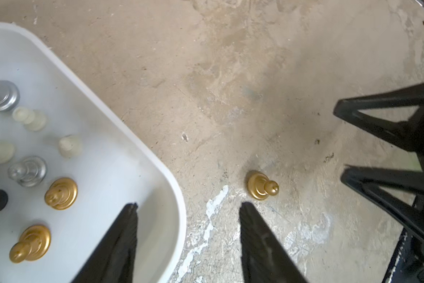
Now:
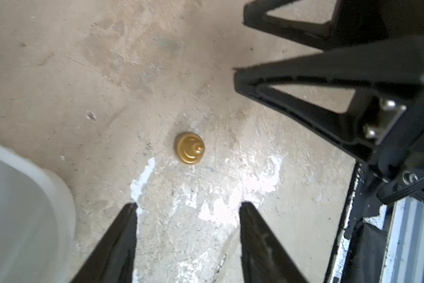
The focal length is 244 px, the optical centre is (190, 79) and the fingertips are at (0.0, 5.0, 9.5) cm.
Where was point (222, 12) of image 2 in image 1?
[297, 77]
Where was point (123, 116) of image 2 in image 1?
[208, 143]
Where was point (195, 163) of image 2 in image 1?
[260, 200]
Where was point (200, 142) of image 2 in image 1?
[269, 183]
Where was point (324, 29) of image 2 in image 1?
[399, 128]
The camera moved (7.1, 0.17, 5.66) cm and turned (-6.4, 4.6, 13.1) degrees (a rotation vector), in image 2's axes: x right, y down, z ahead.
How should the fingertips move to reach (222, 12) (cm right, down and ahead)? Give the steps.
Same point in image 1: (297, 77)
Lens distortion: small
Without the rotation = (297, 77) rotated by (6.4, -4.6, -13.1) degrees = (269, 29)
Disparity in x = 269 - 222 = 47 px
Pixels from centre = 269 - 190 = 79 px
Depth = (focal length * move right - pixels from centre * move ahead) / disparity = (244 * 7.1 - 79 * 5.66) / 47 = (1732.4 - 447.14) / 47 = 1285.26 / 47 = 27.3 cm
Right of the camera ~ 3.5 cm
Down from the camera ~ -6.9 cm
Offset = (right, down, depth) - fingertips = (3.5, -6.9, 27.3) - (0.0, 5.0, 9.5) = (3.5, -11.9, 17.8) cm
Between the fingers? no
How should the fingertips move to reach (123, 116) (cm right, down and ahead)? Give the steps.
Same point in image 1: (208, 143)
Lens distortion: small
Without the rotation = (208, 143) rotated by (6.4, -4.6, -13.1) degrees = (199, 111)
Disparity in x = 199 - 123 = 76 px
Pixels from centre = 199 - 190 = 9 px
Depth = (focal length * move right - pixels from centre * move ahead) / disparity = (244 * 7.1 - 9 * 5.66) / 76 = (1732.4 - 50.94) / 76 = 1681.46 / 76 = 22.1 cm
Right of the camera ~ -6.1 cm
Down from the camera ~ 3.1 cm
Offset = (right, down, depth) - fingertips = (-6.1, 3.1, 22.1) - (0.0, 5.0, 9.5) = (-6.1, -1.9, 12.6) cm
Between the fingers? no
